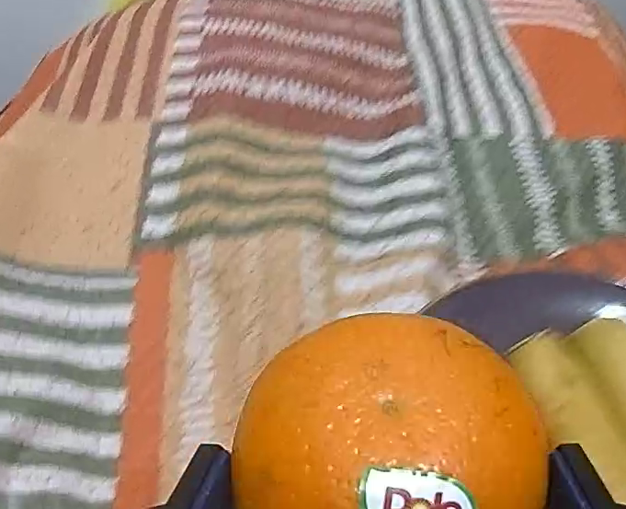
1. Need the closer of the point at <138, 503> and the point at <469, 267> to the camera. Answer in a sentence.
Weighing the point at <138, 503> against the point at <469, 267> for camera distance, the nearer is the point at <138, 503>.
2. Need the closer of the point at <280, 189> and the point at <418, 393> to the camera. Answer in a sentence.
Weighing the point at <280, 189> against the point at <418, 393> for camera distance, the nearer is the point at <418, 393>.
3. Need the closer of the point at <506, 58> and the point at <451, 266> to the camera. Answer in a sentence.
Weighing the point at <506, 58> against the point at <451, 266> for camera distance, the nearer is the point at <451, 266>.
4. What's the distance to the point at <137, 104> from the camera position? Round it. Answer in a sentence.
In camera coordinates, the point at <137, 104> has a depth of 39 centimeters.
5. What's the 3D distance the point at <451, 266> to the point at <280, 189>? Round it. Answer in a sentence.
The 3D distance between the point at <451, 266> and the point at <280, 189> comes to 11 centimeters.
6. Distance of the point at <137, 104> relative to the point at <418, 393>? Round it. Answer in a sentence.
The estimated distance from the point at <137, 104> to the point at <418, 393> is 35 centimeters.
